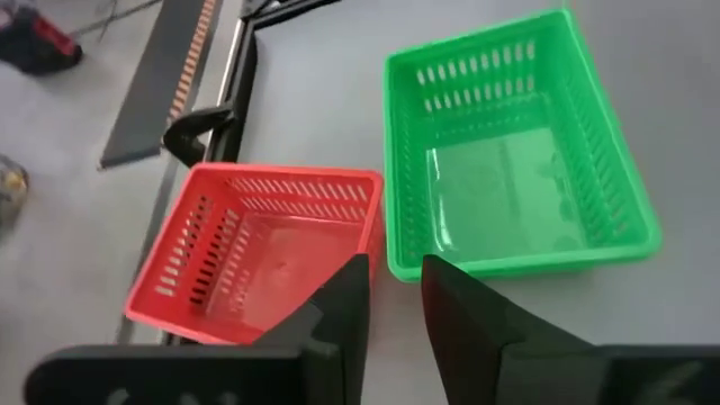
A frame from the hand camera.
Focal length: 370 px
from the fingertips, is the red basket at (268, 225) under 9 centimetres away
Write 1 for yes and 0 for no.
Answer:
0
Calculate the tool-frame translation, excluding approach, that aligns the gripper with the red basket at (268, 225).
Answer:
8.5 centimetres to the left and 5.7 centimetres down
